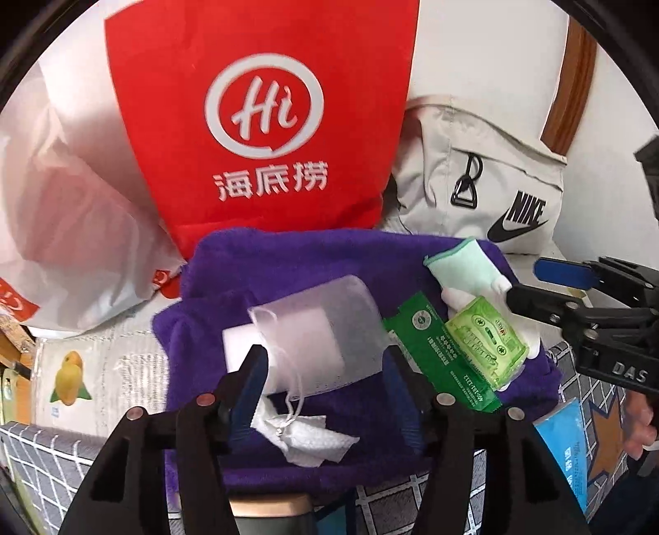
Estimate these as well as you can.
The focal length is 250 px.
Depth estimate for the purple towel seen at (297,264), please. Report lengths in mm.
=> 241 mm from the camera.
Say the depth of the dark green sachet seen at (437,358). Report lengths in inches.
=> Close to 7.5 in.
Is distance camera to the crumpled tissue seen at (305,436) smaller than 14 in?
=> Yes
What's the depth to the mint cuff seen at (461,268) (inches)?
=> I'd estimate 9.2 in.
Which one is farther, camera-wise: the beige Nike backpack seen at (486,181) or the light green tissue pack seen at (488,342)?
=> The beige Nike backpack is further.
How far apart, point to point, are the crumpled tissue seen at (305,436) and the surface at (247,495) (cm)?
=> Approximately 5.9 cm.
